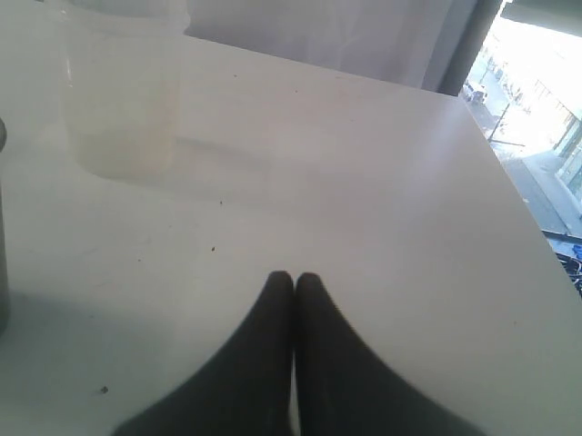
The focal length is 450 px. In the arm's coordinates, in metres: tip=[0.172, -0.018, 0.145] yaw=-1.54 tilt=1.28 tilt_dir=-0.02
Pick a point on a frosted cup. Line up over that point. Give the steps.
Frosted cup: at (121, 91)
Going straight down, the gripper lands: below the image
Error right in the image: about -0.113 m
Error up in the image: about 0.236 m
Image right, in the arm's axes = (cos(yaw), sin(yaw)) = (cos(-1.54), sin(-1.54)) = (0.031, -1.000)
Image up, in the arm's axes = (-sin(yaw), cos(yaw)) = (1.000, 0.031)
Move = error right * image right + error up * image up = -0.113 * (0.031, -1.000) + 0.236 * (1.000, 0.031) = (0.232, 0.120) m
Goal = tip + move = (0.172, -0.018) + (0.232, 0.120) = (0.404, 0.102) m
Distance to move = sqrt(0.232^2 + 0.120^2) = 0.261 m
Lined up before moving (within 0.02 m)? 0.261 >= 0.02, so no
